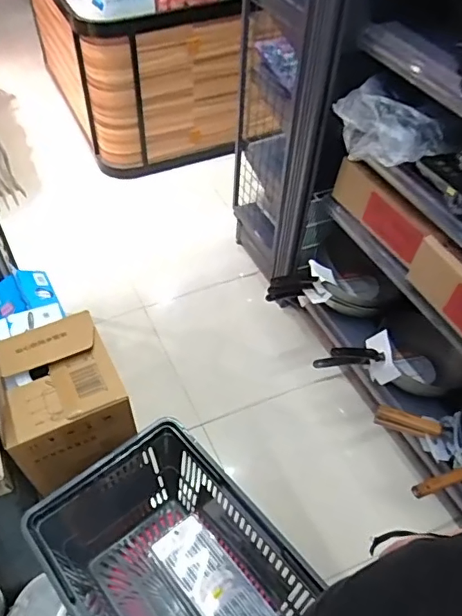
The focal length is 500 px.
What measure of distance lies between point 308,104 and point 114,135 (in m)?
1.348

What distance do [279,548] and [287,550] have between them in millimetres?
14

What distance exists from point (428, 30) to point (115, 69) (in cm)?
151.2

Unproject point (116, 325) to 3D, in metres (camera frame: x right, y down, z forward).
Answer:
(-0.479, 0.087, 2.000)

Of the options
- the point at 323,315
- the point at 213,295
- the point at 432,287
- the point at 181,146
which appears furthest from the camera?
the point at 181,146

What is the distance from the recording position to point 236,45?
8.116 feet

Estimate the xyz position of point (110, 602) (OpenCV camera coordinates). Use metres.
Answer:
(-0.235, 0.571, 0.876)

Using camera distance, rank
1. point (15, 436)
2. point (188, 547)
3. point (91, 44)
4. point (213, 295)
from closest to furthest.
point (15, 436) < point (188, 547) < point (213, 295) < point (91, 44)

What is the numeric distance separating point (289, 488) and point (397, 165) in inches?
38.99

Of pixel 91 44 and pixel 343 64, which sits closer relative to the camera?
pixel 343 64

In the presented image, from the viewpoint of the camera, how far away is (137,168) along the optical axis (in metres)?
2.787

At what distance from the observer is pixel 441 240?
4.333ft

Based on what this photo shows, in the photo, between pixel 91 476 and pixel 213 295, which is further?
pixel 213 295

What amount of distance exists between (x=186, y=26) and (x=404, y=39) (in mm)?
1324

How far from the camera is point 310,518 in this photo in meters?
1.510

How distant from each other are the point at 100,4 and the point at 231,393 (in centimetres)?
171.8

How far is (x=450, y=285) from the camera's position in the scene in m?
1.345

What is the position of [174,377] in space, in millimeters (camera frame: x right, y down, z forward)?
(-226, 278, 1868)

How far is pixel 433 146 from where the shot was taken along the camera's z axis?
1.282 metres

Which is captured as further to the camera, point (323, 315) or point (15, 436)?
point (323, 315)

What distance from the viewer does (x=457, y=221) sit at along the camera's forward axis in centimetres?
127.7

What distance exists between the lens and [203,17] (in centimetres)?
234.8

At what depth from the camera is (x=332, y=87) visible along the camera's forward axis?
4.898ft
